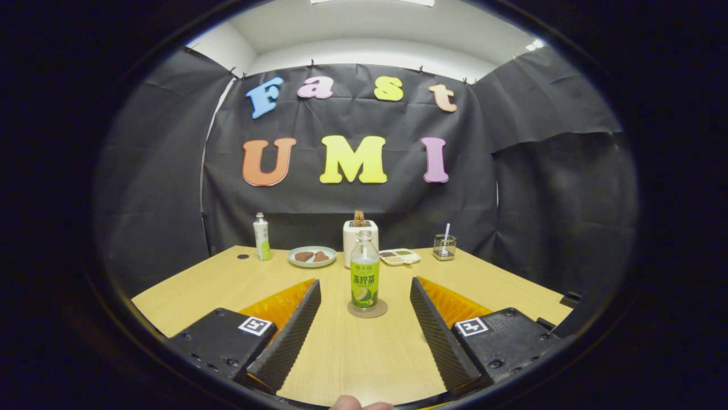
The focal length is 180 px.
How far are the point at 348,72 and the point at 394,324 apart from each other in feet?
4.738

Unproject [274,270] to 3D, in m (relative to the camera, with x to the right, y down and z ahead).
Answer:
(-0.320, 0.239, 0.526)

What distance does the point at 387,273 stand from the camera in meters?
0.576

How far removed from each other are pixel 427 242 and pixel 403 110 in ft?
2.930

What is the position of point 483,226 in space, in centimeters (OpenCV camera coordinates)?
(70.8, 13.0, 96.8)

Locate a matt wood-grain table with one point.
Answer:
(352, 353)

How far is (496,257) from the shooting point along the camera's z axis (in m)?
0.936

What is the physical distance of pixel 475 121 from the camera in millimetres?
972

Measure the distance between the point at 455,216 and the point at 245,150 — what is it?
1242 millimetres

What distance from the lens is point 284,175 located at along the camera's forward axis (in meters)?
0.830

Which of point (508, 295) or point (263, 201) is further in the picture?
point (263, 201)

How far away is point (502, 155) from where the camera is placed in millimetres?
873

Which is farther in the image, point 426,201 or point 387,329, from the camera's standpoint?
point 426,201

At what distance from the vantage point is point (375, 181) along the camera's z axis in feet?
2.992

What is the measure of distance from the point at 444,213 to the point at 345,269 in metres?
0.650

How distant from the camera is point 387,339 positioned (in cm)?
24.7

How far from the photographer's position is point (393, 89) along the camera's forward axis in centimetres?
91.5

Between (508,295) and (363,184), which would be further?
(363,184)
